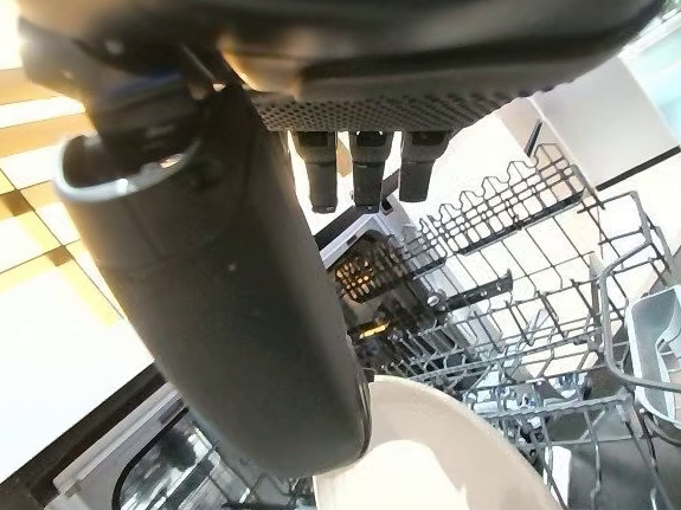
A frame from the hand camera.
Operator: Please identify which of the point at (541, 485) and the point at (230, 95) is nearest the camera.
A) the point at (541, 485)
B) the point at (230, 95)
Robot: B)
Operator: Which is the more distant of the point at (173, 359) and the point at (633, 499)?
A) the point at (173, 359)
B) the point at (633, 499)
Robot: B)
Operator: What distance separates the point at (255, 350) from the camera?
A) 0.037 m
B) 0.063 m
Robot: B)
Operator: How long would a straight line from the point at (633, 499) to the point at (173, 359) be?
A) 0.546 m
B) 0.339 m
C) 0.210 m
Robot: B)
